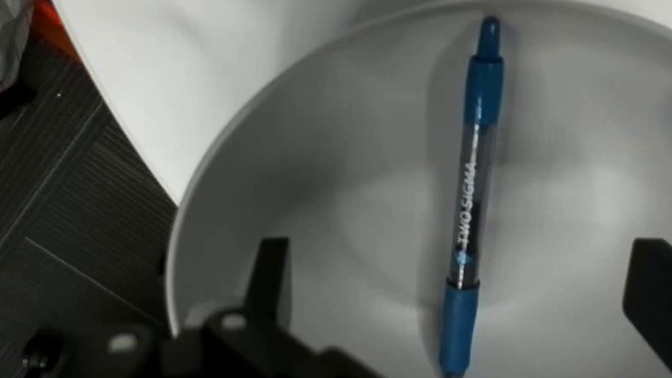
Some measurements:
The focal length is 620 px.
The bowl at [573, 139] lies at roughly 21.2 centimetres from the camera.
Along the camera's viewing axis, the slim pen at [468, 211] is 20.7 centimetres out.
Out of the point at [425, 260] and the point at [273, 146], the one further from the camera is the point at [425, 260].
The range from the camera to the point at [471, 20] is 18.0 centimetres.
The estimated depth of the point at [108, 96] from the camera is 21.2 centimetres.
